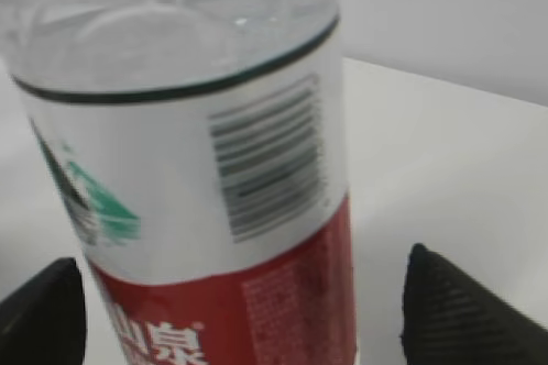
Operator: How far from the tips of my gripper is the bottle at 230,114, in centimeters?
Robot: Around 5.1 centimeters to the bottle at 230,114.
